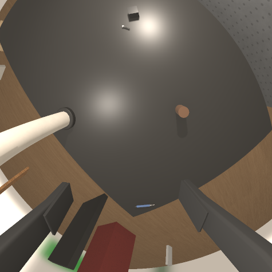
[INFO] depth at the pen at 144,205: 55.2 cm
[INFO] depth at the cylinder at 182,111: 35.6 cm
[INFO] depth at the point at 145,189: 52.7 cm
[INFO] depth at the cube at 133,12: 28.5 cm
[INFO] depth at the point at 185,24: 30.5 cm
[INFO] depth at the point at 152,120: 43.0 cm
